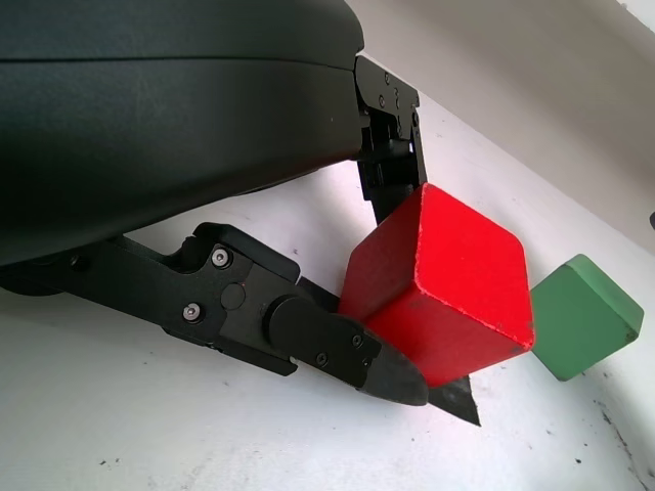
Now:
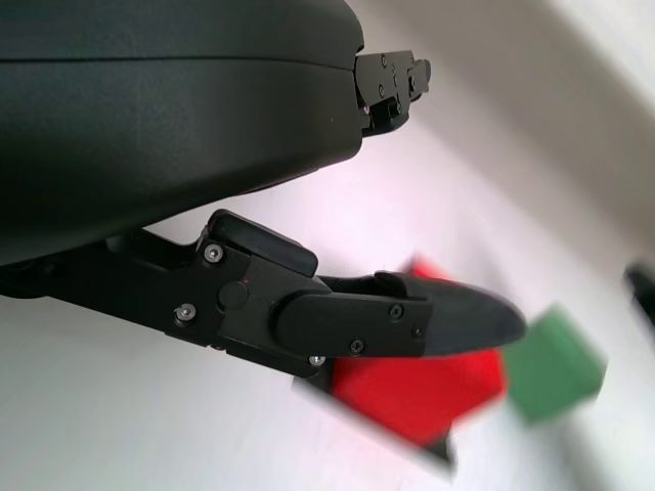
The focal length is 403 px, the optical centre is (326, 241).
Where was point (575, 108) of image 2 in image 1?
[597, 53]
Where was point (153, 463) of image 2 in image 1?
[134, 404]
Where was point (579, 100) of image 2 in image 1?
[601, 43]
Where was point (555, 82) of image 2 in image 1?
[572, 26]
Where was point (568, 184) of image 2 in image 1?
[594, 137]
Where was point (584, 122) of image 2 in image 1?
[608, 66]
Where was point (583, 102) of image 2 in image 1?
[606, 45]
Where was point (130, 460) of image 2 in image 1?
[108, 400]
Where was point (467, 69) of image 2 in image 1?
[474, 22]
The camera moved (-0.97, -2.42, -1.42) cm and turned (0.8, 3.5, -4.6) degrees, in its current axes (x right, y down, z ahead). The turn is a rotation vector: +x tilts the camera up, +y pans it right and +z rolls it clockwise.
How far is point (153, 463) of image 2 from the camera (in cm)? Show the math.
In image 1: (134, 404)
Lens distortion: small
Corrected for the turn = (134, 404) rotated by (-0.8, -3.5, 4.6) degrees = (88, 399)
Shift in x = 88 - 153 = -65 px
Pixels from centre = 88 - 326 = -238 px
Depth = (focal length × move right - pixels from centre × move ahead) / shift = (403 × (-0.97) - (-238) × (-1.42)) / (-65) = (-390.91 - 337.96) / (-65) = -728.87 / (-65) = 11.2 cm
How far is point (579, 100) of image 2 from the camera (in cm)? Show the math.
In image 1: (601, 43)
Lens distortion: small
Corrected for the turn = (601, 43) rotated by (-0.8, -3.5, 4.6) degrees = (579, 78)
Shift in y = 78 - 100 = -22 px
Pixels from centre = 78 - 241 = -163 px
Depth = (focal length × move down - pixels from centre × move ahead) / shift = (403 × (-2.42) - (-163) × (-1.42)) / (-22) = (-975.26 - 231.46) / (-22) = -1206.72 / (-22) = 54.9 cm
